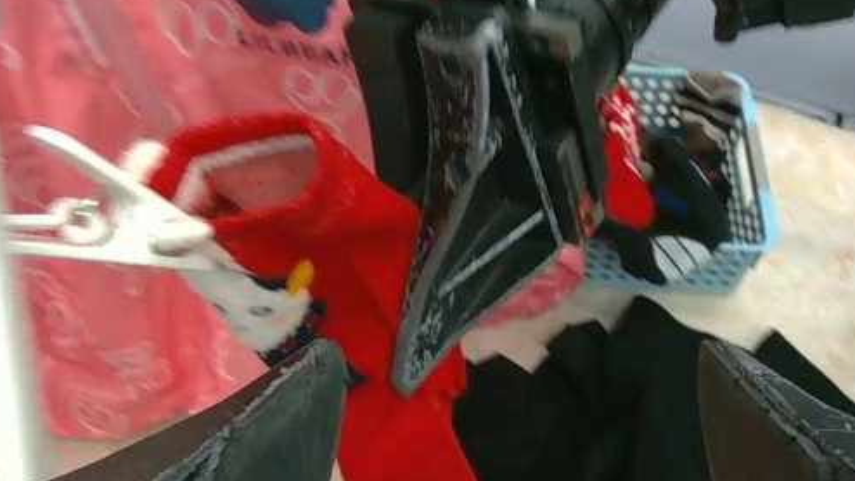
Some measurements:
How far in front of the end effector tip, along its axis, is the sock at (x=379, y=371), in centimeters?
Looks like 5.7 cm.
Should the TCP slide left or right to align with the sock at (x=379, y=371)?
My answer: left.
